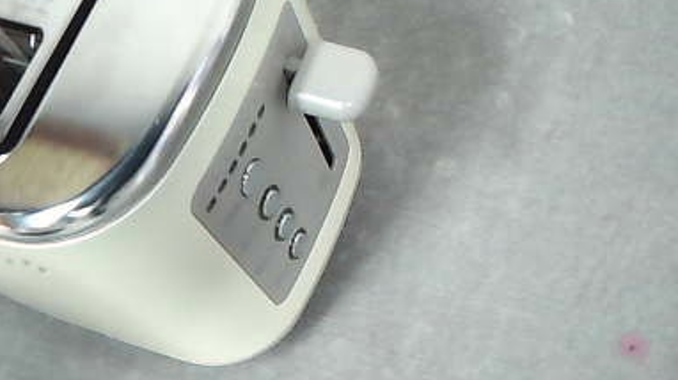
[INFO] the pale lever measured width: 0.031 m
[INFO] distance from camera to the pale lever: 0.284 m
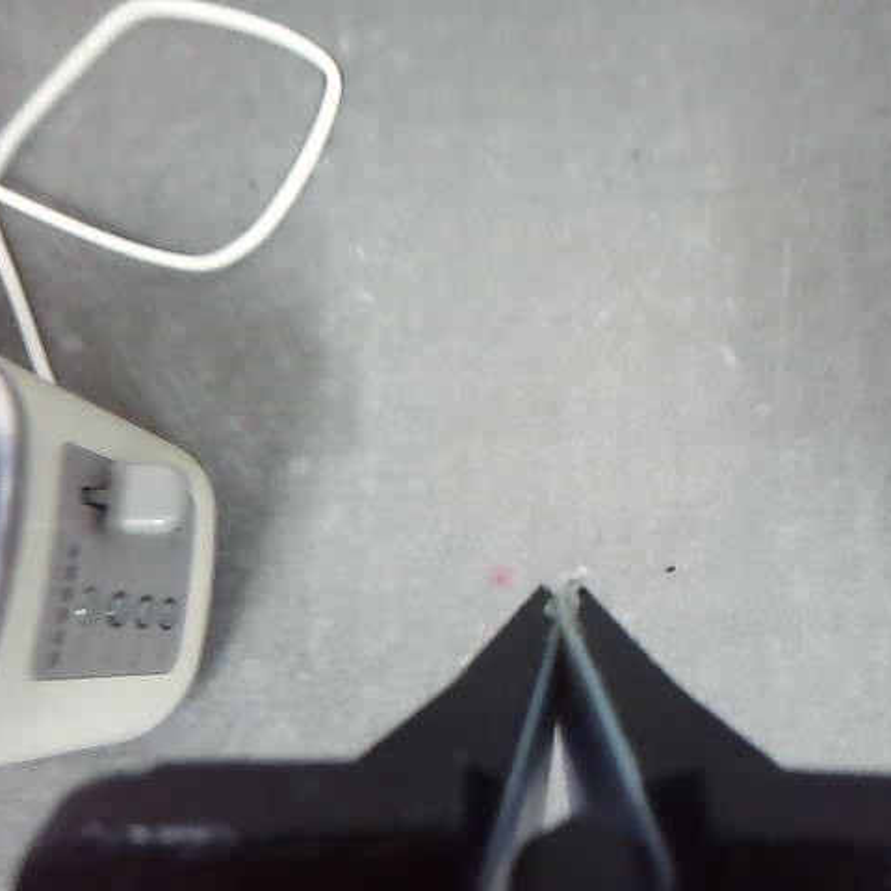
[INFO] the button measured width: 0.026 m
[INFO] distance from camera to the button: 0.315 m
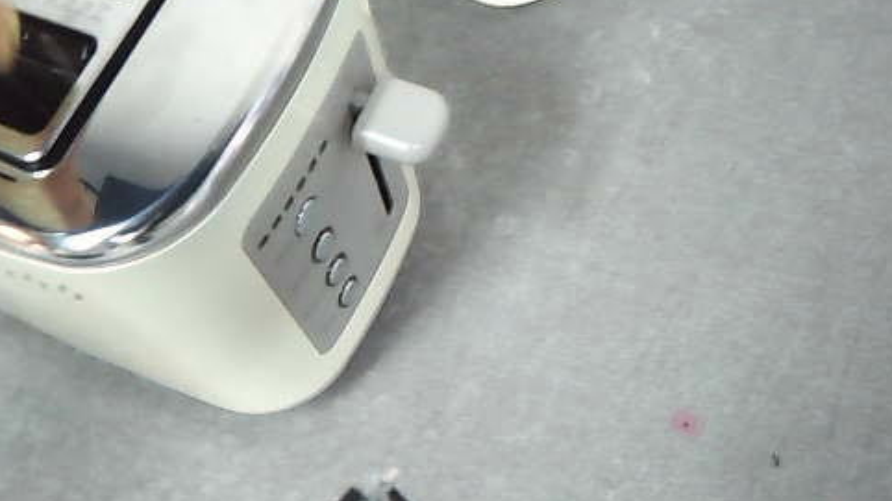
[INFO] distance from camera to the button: 0.279 m
